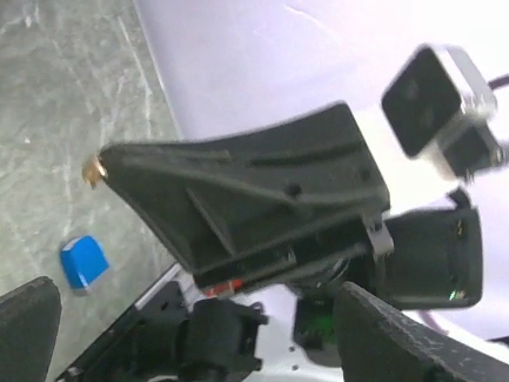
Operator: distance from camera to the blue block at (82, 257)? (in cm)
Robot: Approximately 50.0 centimetres.
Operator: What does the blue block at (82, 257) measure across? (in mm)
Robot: That'd be about 43 millimetres.
